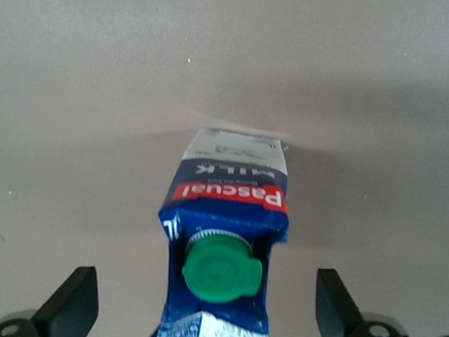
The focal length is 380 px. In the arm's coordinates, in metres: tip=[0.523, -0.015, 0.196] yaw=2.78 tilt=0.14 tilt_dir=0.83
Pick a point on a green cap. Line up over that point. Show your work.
Green cap: at (220, 268)
Spot straight below the gripper: (207, 284)
Error right in the picture ≈ 0.006 m
Error up in the picture ≈ 0.009 m
Picture right, in the arm's axes = (cos(yaw), sin(yaw)) = (cos(2.78), sin(2.78)) = (-0.935, 0.354)
Picture up, in the arm's axes = (-sin(yaw), cos(yaw)) = (-0.354, -0.935)
Move = error right × picture right + error up × picture up = 0.006 × (-0.935, 0.354) + 0.009 × (-0.354, -0.935) = (-0.009, -0.006) m
Goal = tip + move = (0.523, -0.015) + (-0.009, -0.006) = (0.514, -0.021) m
Length of the move = √((-0.009)² + (-0.006)²) = 0.011 m
Lined up to begin with (within 0.02 m)? 0.011 < 0.02, so yes
